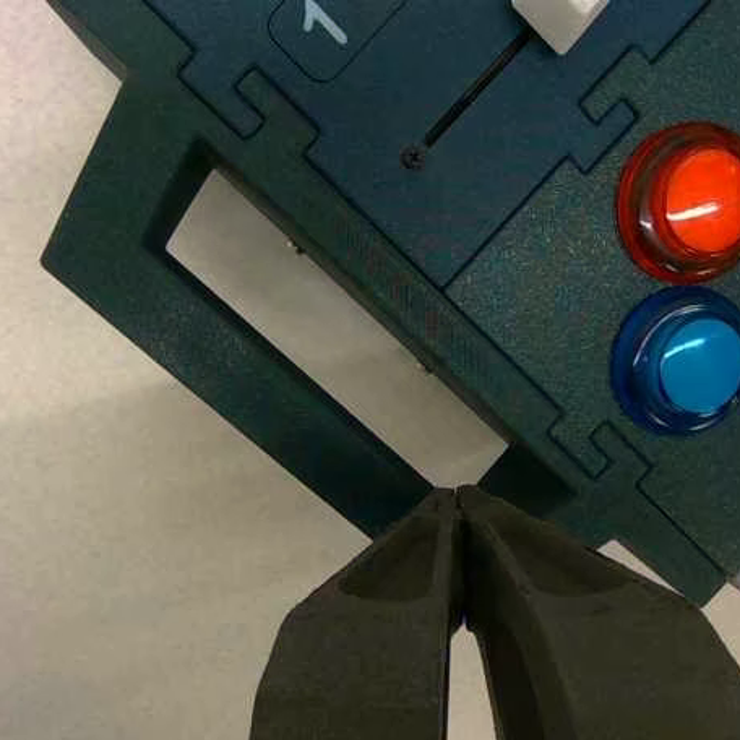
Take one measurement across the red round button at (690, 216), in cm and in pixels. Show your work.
Physical size: about 3.3 cm
Edge pixels: (690, 124), (690, 283)
Apparent size = 283 - 124 = 159 px
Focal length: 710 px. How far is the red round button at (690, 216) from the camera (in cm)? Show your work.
Distance from the camera = focal length * physical size / apparent size = 710 * 3.3 / 159 = 14.7 cm
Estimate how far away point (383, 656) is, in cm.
7.4
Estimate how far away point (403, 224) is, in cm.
14.1
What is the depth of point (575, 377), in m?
0.156
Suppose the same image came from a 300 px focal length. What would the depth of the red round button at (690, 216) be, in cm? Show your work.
Distance from the camera = focal length * physical size / apparent size = 300 * 3.3 / 159 = 6.2 cm
